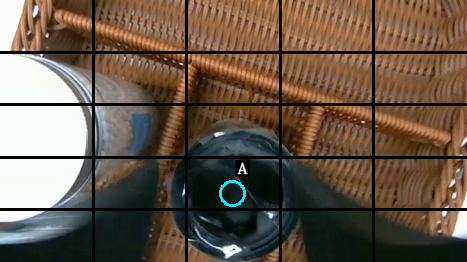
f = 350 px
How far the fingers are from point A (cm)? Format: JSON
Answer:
{"answer_cm": 1.3}
